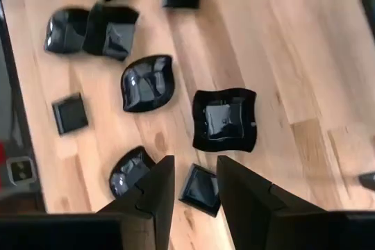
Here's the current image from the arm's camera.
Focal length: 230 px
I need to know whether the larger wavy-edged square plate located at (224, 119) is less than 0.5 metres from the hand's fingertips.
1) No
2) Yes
2

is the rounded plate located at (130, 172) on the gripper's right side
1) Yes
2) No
2

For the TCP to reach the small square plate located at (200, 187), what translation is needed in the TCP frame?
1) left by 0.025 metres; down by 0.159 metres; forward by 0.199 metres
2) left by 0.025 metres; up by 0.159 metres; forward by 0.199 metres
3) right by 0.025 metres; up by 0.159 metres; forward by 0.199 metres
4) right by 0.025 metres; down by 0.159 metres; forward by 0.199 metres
4

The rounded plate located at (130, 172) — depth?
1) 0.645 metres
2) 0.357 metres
2

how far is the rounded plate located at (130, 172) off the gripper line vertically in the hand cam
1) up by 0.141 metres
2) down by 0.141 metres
2

